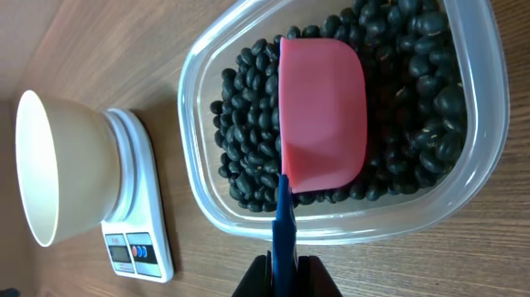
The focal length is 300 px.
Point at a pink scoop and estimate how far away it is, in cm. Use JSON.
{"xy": [322, 90], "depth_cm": 12.1}
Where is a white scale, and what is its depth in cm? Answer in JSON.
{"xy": [133, 227], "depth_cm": 35.9}
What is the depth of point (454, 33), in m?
0.092
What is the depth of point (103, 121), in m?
0.327
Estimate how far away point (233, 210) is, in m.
0.172
